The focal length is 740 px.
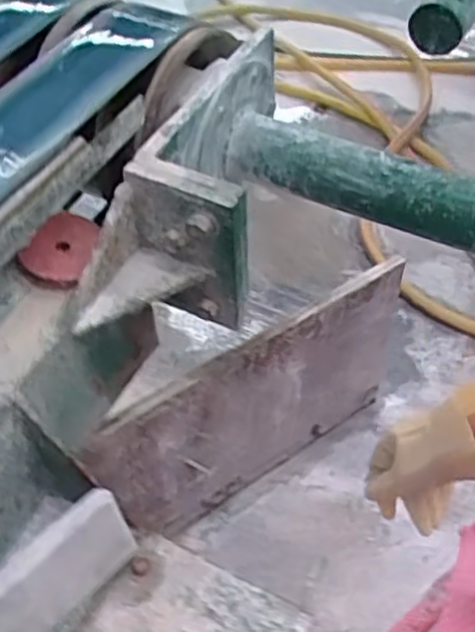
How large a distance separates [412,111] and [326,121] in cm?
27.0

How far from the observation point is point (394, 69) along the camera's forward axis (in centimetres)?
208.4

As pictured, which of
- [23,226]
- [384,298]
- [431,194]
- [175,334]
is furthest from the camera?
[175,334]

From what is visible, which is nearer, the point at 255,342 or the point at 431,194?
the point at 431,194

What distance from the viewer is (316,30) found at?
2.107 meters

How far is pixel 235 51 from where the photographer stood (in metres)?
0.919

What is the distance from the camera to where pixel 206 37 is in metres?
0.910

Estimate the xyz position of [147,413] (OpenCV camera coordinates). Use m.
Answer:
(-0.117, 0.126, 0.985)

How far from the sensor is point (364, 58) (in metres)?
2.131

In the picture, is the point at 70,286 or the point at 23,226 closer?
the point at 23,226

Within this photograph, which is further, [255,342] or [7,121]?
[255,342]

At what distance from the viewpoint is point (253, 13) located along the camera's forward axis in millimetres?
2115

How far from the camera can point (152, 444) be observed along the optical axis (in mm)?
1048

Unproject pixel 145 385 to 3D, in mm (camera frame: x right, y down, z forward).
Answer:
(-183, 137, 1499)

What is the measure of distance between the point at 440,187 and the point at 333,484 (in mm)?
677

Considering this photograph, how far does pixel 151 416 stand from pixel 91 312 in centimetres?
23.6

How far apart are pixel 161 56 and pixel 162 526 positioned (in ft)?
2.421

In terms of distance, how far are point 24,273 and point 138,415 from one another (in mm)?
258

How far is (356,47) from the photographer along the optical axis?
2144 millimetres

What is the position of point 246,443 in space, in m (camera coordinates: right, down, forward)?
(0.017, 0.211, 1.249)

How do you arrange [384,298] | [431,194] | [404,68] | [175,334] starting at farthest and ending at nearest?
1. [404,68]
2. [175,334]
3. [384,298]
4. [431,194]

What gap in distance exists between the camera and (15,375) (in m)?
0.767

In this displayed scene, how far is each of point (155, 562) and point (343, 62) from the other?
5.392 ft
